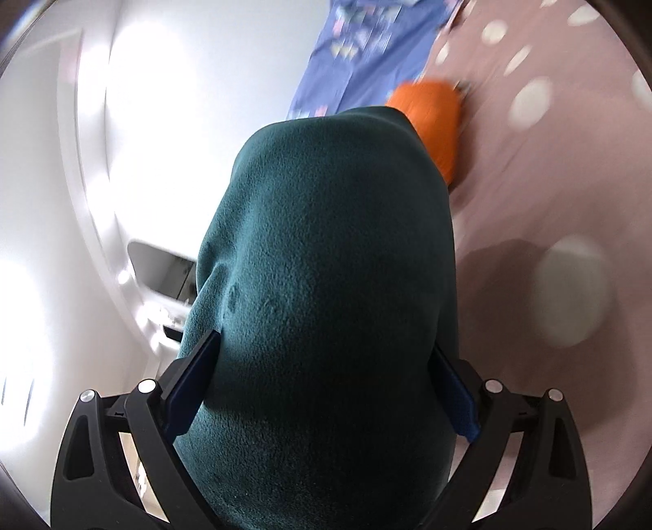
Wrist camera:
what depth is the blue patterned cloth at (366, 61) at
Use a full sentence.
The blue patterned cloth at (366, 61) has a depth from the camera of 0.708 m.
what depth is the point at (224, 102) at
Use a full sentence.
The point at (224, 102) has a depth from the camera of 1.114 m.
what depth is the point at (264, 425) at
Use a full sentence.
The point at (264, 425) has a depth from the camera of 0.071 m.
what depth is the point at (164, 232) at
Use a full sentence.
The point at (164, 232) has a depth from the camera of 1.956 m.
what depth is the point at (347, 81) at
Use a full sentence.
The point at (347, 81) has a depth from the camera of 0.800 m.
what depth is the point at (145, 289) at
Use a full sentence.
The point at (145, 289) has a depth from the camera of 2.935 m.
